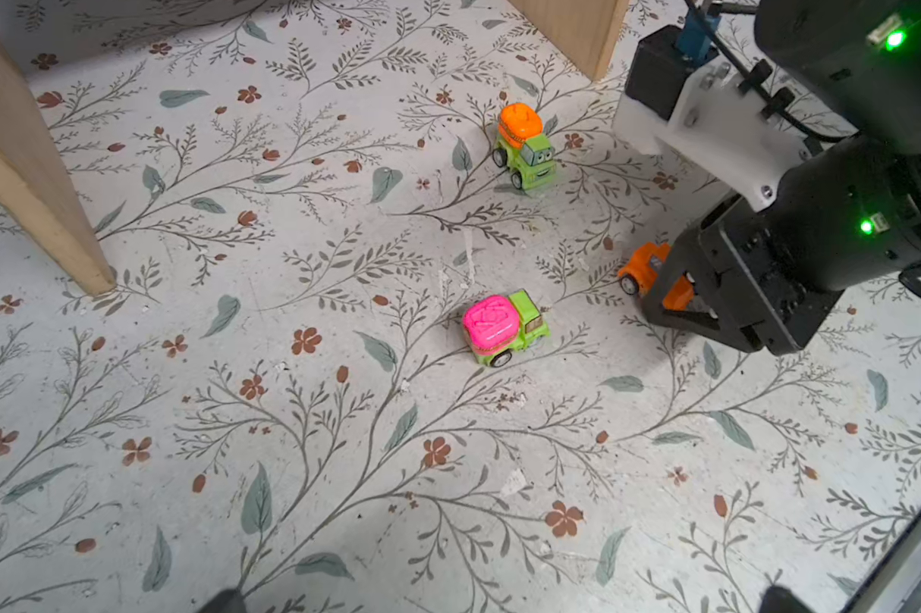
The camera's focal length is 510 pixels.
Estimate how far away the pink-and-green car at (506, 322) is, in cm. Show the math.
Physical size ~ 4.2 cm
Edges: (471, 346), (534, 304)
Size in the image = sqrt((534 - 471)**2 + (346 - 304)**2) = 76 px
Distance = focal length * physical size / size in the image = 510 * 4.2 / 76 = 28.2 cm
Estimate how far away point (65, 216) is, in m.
0.262
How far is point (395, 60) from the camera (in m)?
0.414
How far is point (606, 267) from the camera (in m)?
0.344
